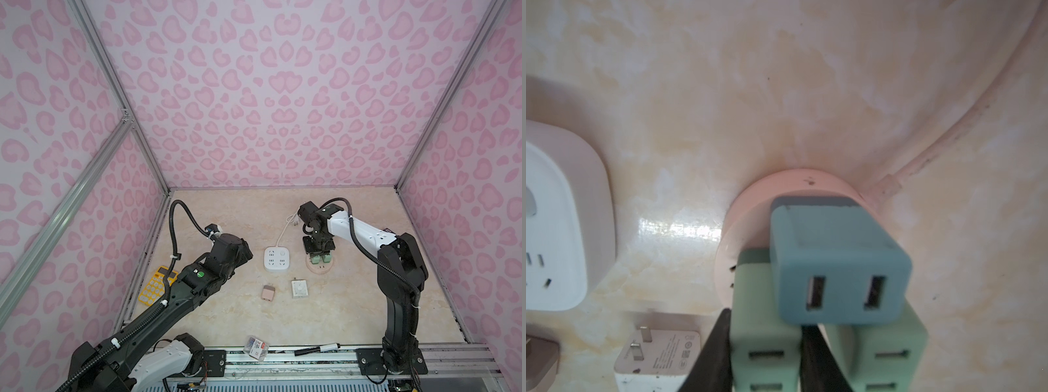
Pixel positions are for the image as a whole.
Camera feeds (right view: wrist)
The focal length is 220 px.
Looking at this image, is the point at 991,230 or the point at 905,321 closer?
the point at 905,321

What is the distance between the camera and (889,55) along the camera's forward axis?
0.116 m

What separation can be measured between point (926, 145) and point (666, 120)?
0.483ft

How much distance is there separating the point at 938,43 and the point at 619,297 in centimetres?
24.7

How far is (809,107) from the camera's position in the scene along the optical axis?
120 millimetres

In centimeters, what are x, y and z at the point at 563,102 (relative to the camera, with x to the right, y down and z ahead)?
(-11.7, -4.6, 10.3)

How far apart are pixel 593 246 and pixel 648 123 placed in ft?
0.228

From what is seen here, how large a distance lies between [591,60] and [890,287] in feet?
0.518

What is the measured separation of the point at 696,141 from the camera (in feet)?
0.389

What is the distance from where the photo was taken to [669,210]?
131 millimetres

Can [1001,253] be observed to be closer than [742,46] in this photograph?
No

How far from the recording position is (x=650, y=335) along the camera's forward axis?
0.511 ft

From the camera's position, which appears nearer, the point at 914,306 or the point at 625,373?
the point at 625,373

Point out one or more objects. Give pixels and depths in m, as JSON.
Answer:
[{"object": "pink round socket", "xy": [749, 217], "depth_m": 0.106}, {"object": "green plug", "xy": [752, 291], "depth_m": 0.086}, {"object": "teal plug", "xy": [838, 244], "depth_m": 0.070}]

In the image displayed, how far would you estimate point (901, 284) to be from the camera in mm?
69

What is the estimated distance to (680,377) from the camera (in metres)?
0.142

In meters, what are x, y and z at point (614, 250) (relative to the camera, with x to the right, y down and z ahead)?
(-0.113, 0.033, 0.132)

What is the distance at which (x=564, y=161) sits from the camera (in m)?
0.091
